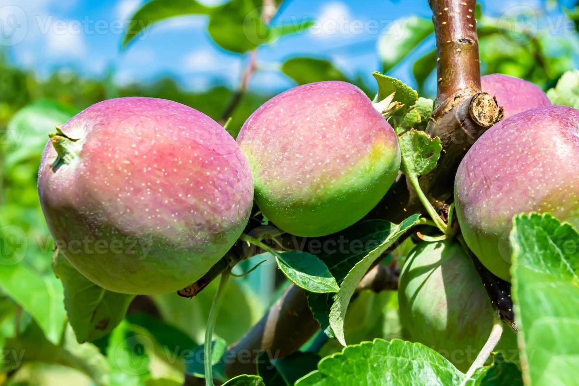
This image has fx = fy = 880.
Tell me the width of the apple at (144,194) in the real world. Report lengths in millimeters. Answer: 72 mm
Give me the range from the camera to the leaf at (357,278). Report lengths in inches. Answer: 12.6 in
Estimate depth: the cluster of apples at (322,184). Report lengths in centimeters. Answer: 31.3 cm
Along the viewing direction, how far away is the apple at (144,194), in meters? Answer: 0.291 m
